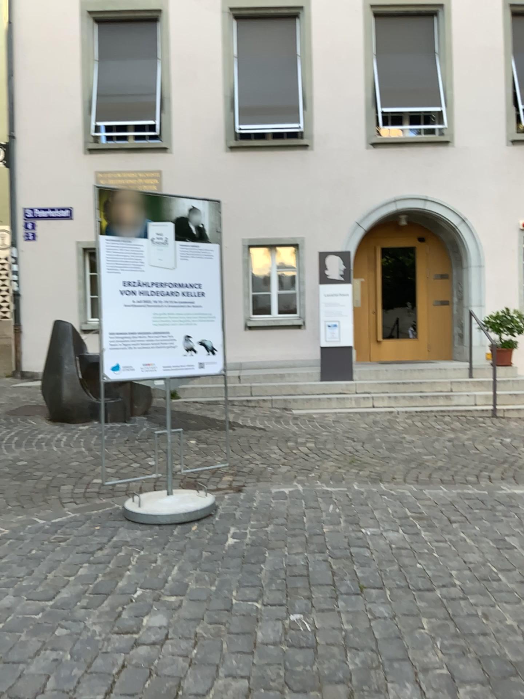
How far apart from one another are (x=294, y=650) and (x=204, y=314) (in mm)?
2476

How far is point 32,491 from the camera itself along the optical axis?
14.5 feet

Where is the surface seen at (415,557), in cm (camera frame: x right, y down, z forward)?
(86, 120, 326)

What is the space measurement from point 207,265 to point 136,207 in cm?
64

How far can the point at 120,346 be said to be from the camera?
3.93 metres

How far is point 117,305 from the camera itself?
393cm

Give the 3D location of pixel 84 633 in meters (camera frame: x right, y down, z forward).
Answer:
(-0.73, 1.20, 2.40)

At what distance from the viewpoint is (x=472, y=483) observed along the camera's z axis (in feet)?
16.1

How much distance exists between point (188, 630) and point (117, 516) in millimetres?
1596

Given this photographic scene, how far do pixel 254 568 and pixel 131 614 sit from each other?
75cm

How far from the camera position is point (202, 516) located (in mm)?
3953

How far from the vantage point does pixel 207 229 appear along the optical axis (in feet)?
13.9

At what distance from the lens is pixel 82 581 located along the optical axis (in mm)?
2891

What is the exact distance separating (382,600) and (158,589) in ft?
3.49

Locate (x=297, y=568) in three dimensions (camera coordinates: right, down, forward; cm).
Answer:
(19, 120, 309)

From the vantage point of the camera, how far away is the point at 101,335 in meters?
3.92

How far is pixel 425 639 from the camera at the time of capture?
2.38 meters
